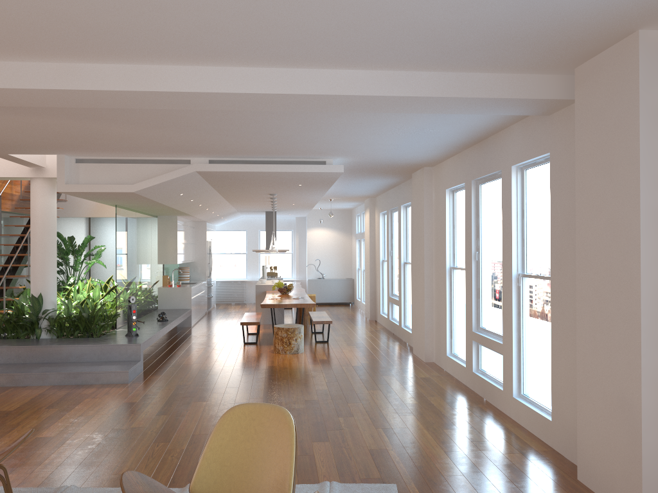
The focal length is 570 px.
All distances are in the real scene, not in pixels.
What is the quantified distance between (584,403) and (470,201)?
3007mm

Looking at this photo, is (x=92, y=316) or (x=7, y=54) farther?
(x=92, y=316)

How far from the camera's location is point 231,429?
119 inches

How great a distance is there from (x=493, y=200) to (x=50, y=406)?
16.3 ft

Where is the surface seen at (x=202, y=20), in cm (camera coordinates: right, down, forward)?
(-67, -121, 304)

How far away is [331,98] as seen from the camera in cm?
397

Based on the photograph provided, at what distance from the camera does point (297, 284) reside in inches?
562

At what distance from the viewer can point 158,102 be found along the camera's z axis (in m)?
4.06

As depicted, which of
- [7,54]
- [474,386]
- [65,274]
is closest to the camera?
[7,54]

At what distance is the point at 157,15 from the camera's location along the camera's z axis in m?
2.97

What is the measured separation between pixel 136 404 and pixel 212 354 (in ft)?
9.20

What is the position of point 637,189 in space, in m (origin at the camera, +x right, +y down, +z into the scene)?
(1.74, -0.32, 3.22)

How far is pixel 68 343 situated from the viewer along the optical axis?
7.34 meters

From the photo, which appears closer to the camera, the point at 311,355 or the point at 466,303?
the point at 466,303

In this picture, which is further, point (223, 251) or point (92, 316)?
point (223, 251)

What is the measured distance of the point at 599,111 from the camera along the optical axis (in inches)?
141

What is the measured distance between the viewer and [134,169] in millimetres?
6945

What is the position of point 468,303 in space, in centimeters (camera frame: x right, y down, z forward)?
(158, 65, 644)

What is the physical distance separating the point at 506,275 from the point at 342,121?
6.91 ft

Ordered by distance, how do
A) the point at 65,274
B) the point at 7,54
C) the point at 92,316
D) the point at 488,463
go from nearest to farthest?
the point at 7,54, the point at 488,463, the point at 92,316, the point at 65,274

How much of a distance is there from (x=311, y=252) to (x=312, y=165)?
9.47 meters

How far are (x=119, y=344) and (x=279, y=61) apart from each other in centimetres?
494

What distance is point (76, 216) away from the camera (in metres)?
12.0
